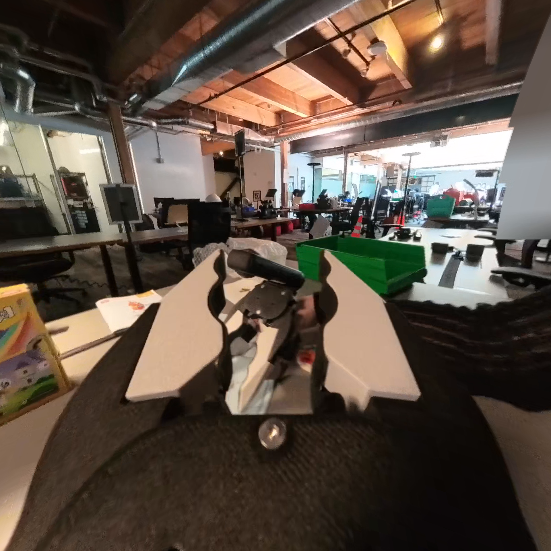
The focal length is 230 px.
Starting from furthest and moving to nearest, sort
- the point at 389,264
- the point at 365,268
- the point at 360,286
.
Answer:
the point at 389,264
the point at 365,268
the point at 360,286

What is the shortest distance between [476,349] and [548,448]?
0.319 ft

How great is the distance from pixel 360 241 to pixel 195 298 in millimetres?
730

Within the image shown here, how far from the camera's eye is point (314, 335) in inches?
15.71

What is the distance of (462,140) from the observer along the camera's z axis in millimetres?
4923

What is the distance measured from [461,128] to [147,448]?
7020 millimetres

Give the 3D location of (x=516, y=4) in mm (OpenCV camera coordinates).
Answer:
(3227, -3630, 3093)

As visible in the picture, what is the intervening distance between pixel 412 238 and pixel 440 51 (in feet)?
14.950

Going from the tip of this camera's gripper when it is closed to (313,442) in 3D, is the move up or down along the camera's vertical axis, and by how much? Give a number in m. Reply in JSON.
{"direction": "down", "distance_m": 0.050}

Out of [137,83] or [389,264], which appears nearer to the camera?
[389,264]

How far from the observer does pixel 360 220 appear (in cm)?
381.9

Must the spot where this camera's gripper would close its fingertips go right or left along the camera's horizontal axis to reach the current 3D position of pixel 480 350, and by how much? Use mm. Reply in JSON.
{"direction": "right", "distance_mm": 246}

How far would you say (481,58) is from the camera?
409.3cm

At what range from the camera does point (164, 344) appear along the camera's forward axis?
0.244ft

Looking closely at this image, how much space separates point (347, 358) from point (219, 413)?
0.129ft

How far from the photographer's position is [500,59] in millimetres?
3958

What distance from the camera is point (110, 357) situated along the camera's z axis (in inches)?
2.76

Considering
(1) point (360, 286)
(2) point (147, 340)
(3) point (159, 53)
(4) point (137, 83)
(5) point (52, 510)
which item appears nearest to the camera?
(5) point (52, 510)

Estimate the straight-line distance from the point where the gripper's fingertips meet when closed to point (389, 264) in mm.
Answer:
631

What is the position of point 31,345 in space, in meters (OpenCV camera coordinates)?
(-0.278, 0.080, 0.264)

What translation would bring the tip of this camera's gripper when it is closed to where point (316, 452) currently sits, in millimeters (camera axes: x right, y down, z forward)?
(8, 51, -105)

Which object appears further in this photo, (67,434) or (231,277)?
(231,277)

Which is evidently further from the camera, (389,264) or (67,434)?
(389,264)

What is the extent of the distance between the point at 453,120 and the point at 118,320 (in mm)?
6803

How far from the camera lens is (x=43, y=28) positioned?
2.967 meters

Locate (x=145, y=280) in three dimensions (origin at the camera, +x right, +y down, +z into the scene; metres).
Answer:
(-1.720, 0.070, 3.068)

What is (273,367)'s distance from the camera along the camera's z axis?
27.4 centimetres
